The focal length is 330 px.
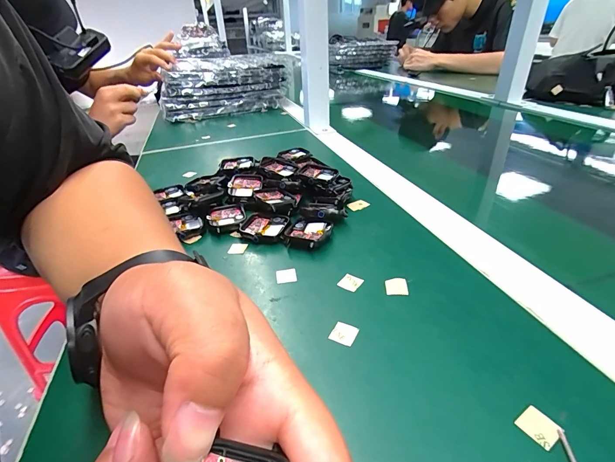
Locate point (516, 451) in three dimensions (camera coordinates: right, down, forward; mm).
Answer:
(95, 100, 150)

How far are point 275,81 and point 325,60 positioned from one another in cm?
24.6

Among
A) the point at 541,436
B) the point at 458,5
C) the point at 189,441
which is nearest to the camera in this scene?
the point at 189,441

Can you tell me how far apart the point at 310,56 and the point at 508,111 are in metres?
0.461

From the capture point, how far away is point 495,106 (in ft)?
2.413

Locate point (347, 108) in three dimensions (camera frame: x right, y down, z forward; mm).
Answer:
(202, -621, 1666)

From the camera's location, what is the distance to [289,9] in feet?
7.096

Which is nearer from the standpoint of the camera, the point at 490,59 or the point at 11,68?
the point at 11,68

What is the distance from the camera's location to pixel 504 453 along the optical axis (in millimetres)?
149

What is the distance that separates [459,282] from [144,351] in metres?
0.209

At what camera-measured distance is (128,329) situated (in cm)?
11.6

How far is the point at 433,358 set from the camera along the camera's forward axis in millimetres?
193

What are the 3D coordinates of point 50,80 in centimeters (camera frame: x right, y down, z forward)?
(-18.5, -10.9, 23.7)

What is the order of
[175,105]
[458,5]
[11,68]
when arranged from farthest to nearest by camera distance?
[458,5] → [175,105] → [11,68]

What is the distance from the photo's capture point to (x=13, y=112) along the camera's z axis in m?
0.207

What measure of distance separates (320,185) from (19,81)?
0.817 ft

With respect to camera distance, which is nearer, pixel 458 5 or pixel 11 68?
pixel 11 68

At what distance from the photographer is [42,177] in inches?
9.42

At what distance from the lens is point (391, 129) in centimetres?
156.3

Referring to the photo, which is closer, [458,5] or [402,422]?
[402,422]

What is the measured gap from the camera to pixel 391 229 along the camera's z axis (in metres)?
0.312

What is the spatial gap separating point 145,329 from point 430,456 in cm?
13.8

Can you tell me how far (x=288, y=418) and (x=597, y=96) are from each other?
0.855 m
